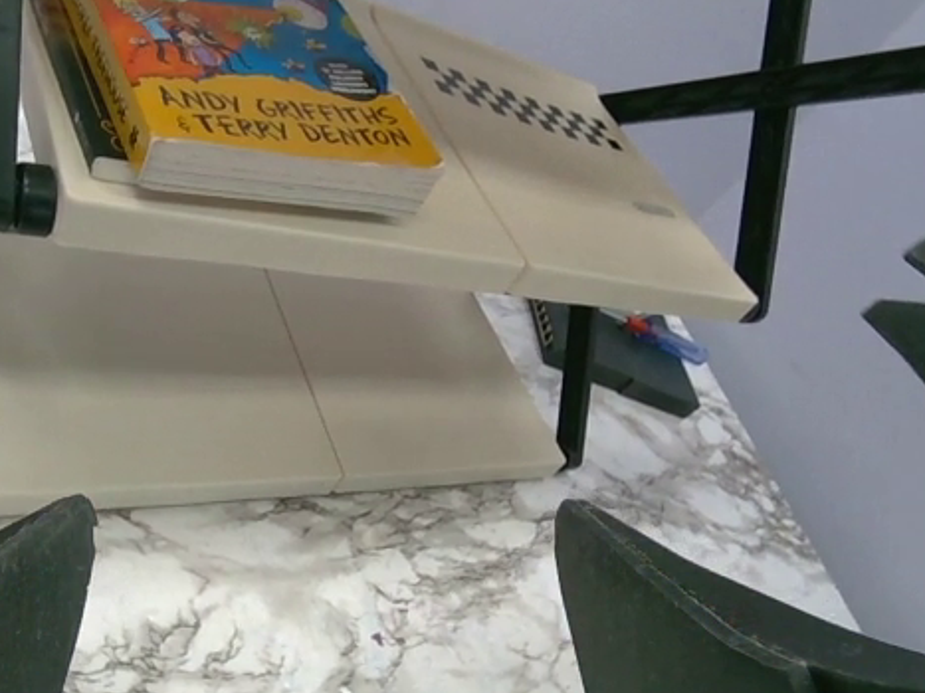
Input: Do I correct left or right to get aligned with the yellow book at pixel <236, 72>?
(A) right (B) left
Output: B
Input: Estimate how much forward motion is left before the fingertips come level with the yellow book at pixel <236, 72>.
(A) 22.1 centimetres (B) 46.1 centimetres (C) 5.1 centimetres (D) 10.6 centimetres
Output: A
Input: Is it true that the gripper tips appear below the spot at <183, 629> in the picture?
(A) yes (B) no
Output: B
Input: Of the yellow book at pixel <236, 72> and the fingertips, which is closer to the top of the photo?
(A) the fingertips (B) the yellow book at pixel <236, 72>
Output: B
